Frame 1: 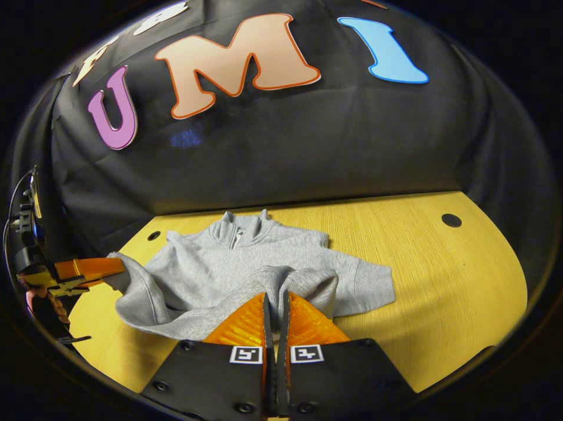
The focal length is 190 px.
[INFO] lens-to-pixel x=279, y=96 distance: 33 centimetres
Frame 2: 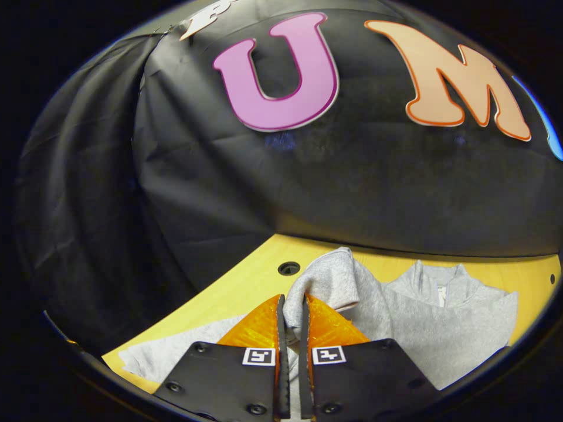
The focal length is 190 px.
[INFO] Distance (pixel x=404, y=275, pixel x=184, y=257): 67 centimetres
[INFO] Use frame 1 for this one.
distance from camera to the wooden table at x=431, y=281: 20 centimetres
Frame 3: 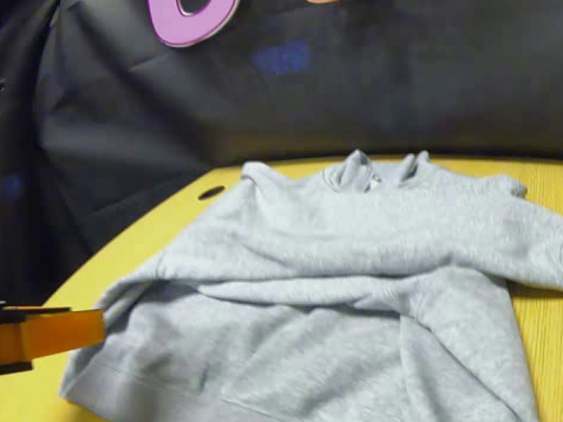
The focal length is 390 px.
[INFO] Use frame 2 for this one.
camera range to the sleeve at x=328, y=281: 15 centimetres
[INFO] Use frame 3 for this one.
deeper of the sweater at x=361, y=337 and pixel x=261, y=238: Pixel x=261, y=238
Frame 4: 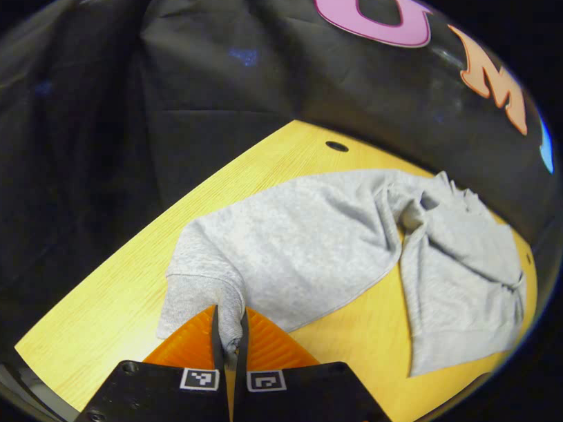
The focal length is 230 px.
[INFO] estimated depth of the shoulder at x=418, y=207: 24 centimetres
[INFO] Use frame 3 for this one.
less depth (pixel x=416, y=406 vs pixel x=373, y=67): Pixel x=416, y=406
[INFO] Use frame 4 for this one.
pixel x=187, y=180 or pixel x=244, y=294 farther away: Pixel x=187, y=180
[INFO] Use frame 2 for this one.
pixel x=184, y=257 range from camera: 60 centimetres
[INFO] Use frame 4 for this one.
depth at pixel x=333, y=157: 42 centimetres
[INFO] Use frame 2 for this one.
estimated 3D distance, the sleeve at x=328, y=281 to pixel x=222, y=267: 52 centimetres
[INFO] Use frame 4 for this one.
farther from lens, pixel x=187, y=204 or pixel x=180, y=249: Pixel x=187, y=204
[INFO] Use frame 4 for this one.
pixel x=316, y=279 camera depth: 18 centimetres
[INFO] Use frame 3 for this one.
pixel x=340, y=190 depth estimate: 48 centimetres
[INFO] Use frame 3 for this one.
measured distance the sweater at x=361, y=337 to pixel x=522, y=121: 42 centimetres
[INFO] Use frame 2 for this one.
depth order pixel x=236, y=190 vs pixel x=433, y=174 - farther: Pixel x=236, y=190
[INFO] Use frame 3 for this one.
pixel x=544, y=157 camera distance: 45 centimetres
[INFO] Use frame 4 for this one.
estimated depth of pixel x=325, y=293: 18 centimetres
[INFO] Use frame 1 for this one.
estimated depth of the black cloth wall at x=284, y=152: 40 centimetres
